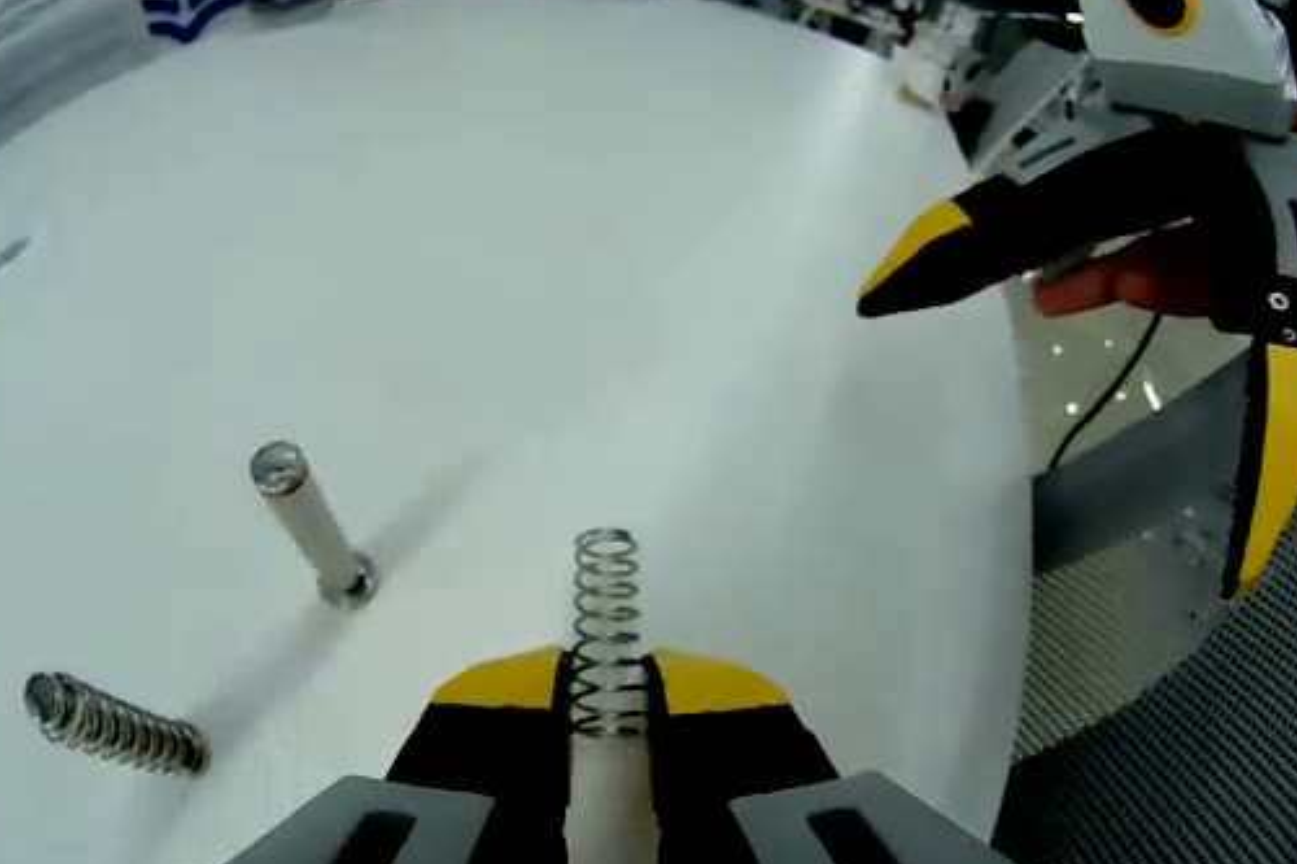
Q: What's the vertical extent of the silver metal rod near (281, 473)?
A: Roughly 5.8 cm
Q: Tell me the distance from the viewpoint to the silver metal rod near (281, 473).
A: Roughly 9.1 cm
